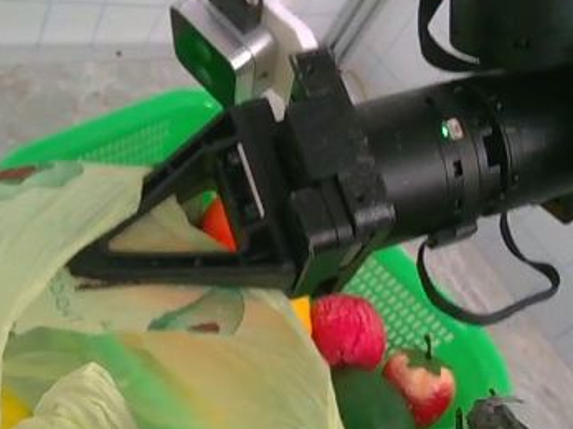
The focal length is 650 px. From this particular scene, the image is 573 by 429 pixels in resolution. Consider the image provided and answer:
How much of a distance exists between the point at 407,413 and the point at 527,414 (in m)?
0.22

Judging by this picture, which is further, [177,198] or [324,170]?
[177,198]

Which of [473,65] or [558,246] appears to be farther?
[558,246]

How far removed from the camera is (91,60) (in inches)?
27.23

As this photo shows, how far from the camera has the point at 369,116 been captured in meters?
0.23

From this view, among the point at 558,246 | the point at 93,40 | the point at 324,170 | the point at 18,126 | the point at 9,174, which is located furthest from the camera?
the point at 558,246

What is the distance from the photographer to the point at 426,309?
540 millimetres

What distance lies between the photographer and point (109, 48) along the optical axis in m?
0.72

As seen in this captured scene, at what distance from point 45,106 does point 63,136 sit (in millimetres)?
167

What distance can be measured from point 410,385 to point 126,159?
28.8cm

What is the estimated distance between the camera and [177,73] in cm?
72.7

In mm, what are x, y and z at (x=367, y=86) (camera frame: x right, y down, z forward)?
(119, -189, 958)

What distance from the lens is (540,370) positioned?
0.70m

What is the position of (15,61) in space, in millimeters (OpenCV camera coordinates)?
(-268, -151, 636)

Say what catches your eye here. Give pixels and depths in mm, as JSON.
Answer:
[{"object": "bag handle strip", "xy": [109, 428], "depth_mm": 89}, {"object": "red apple", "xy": [425, 383], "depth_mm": 503}]

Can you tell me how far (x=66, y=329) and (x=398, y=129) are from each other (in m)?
0.13

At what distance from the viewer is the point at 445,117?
232 mm

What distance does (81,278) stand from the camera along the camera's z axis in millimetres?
226
